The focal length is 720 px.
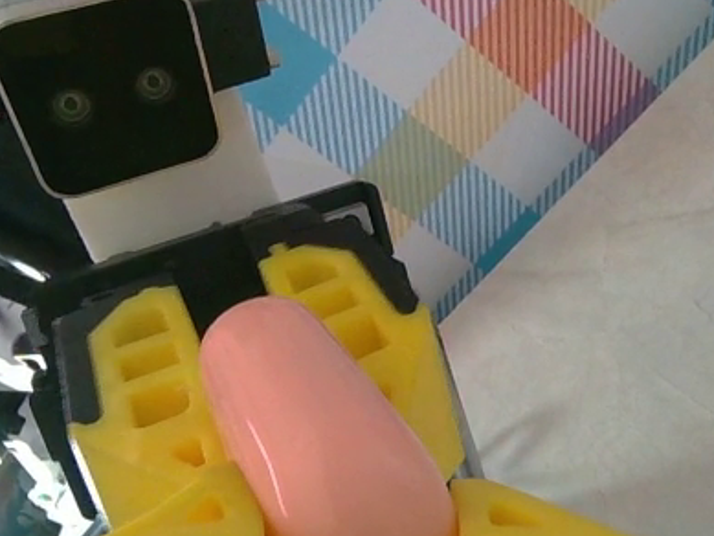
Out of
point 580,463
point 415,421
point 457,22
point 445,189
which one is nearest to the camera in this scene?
point 415,421

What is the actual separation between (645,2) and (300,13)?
0.33 metres

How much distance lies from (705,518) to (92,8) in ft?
1.36

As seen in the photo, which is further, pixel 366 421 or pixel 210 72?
pixel 210 72

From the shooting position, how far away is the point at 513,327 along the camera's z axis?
658 millimetres

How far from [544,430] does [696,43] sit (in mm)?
425

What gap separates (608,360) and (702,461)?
0.12 metres

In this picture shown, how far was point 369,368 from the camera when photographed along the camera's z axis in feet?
0.42

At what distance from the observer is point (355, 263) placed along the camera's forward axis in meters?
0.15

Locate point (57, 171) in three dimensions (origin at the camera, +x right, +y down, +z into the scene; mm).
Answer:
(-65, -21, 156)

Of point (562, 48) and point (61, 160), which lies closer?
point (61, 160)

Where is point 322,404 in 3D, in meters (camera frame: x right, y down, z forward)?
(-0.004, 0.017, 0.088)

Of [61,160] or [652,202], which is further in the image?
[652,202]

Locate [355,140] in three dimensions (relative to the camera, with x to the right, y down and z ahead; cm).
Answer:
(-0.2, -12.8, 71.7)

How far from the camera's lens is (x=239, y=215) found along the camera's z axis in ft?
0.64

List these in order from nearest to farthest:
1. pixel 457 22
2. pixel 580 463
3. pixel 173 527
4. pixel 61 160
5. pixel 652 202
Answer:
1. pixel 173 527
2. pixel 61 160
3. pixel 580 463
4. pixel 652 202
5. pixel 457 22

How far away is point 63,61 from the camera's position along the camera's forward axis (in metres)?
0.14

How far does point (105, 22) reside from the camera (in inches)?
5.62

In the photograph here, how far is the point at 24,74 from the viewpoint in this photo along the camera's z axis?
0.466ft

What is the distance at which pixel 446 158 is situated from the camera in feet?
2.42

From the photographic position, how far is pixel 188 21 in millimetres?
148

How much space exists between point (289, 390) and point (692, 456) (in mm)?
417

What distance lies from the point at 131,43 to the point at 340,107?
0.57m
